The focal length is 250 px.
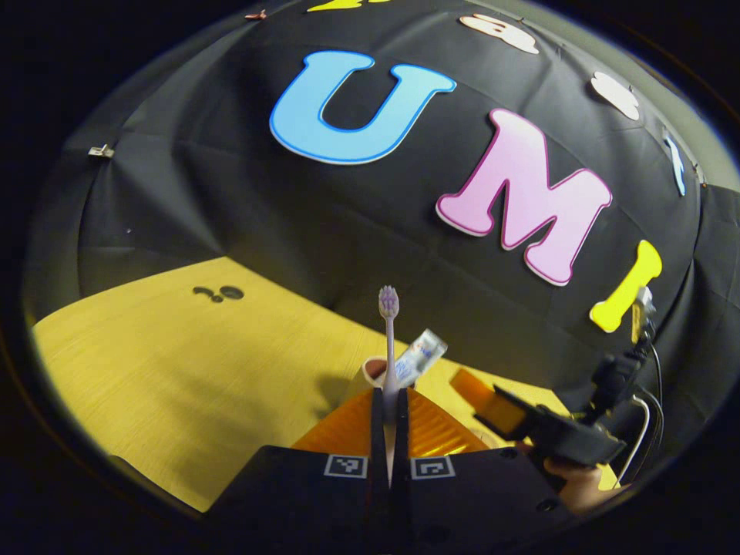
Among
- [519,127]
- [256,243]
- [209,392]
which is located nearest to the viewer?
[209,392]

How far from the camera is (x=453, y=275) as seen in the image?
469mm

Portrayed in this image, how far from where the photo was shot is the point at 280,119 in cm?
36.7

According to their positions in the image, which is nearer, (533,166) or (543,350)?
(533,166)

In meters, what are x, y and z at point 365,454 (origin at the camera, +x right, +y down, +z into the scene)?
(-0.004, 0.076, 0.071)

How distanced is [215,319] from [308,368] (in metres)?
0.191

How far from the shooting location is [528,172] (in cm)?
35.8

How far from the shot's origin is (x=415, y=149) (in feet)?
1.241

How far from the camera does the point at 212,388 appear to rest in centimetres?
23.4

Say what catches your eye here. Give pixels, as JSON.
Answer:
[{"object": "yellow wooden table", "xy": [155, 362]}, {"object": "white toothpaste tube", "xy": [422, 356]}, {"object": "pale pink toothbrush", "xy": [388, 340]}, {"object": "beige cup", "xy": [368, 373]}]

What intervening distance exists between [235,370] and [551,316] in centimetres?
65.6

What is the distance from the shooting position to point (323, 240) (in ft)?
1.584

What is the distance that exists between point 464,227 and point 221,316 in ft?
1.570

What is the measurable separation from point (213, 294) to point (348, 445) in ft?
1.530

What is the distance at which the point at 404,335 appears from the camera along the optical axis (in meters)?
0.552

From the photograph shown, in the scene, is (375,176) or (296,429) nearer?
(296,429)

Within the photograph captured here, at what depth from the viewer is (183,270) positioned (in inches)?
17.33

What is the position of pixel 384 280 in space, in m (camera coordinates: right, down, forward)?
(0.029, 0.006, 0.501)
